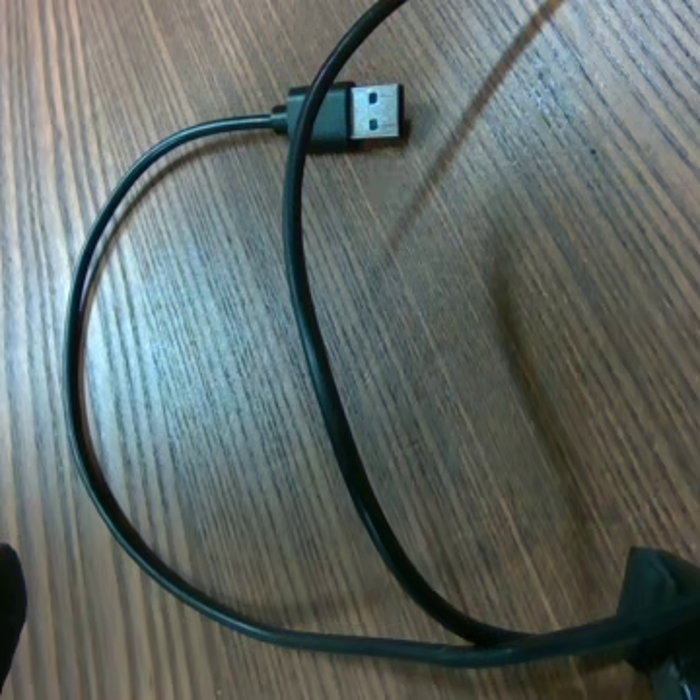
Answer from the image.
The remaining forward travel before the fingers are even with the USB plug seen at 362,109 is 0.091 metres.
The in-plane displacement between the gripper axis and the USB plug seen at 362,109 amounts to 0.007 metres right and 0.060 metres up.
